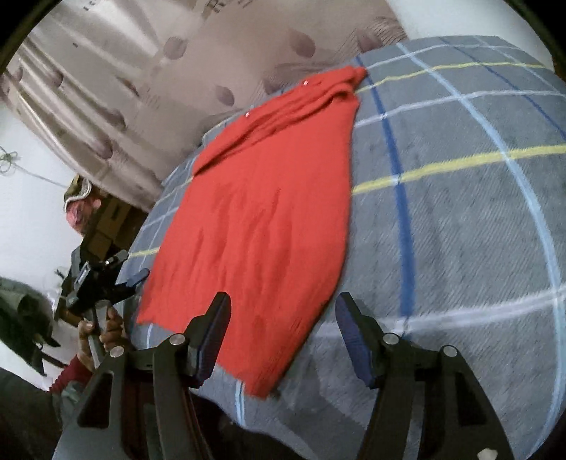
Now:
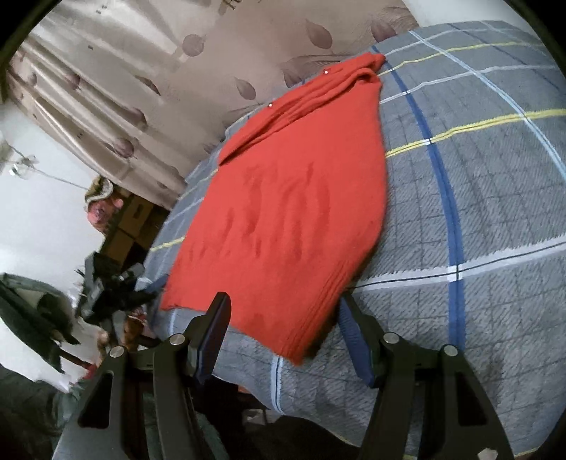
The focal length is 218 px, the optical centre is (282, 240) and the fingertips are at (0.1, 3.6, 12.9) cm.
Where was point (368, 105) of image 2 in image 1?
[341, 129]
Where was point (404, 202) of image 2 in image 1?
[363, 249]
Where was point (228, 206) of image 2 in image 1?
[200, 223]
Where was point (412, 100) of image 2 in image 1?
[388, 126]
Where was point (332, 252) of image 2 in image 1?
[292, 296]
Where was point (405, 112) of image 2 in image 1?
[378, 141]
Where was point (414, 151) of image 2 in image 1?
[380, 191]
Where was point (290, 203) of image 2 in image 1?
[255, 235]
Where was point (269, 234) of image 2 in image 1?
[234, 266]
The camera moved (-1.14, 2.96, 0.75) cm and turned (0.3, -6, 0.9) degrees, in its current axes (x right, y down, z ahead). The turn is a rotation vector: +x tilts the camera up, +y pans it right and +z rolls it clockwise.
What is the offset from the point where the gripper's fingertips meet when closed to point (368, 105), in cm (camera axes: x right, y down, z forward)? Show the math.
Same point in image 1: (341, 129)
Lens distortion: too large to triangulate
Depth by eye ≈ 19.7 cm
Right of the camera ≈ 9.6 cm
Down from the camera ≈ -15.0 cm
Offset = (right, down, depth) - fingertips = (9.6, -15.0, 19.7) - (0.1, 3.6, 12.9) = (9.5, -18.6, 6.8) cm
Between the fingers? no
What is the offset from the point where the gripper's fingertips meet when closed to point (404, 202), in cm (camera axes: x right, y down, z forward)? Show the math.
Same point in image 1: (363, 249)
Lens distortion: too large to triangulate
Depth by eye ≈ 12.4 cm
Right of the camera ≈ 7.9 cm
Down from the camera ≈ -2.4 cm
Offset = (right, down, depth) - fingertips = (7.9, -2.4, 12.4) - (0.1, 3.6, 12.9) = (7.8, -6.0, -0.5) cm
Between the fingers? no
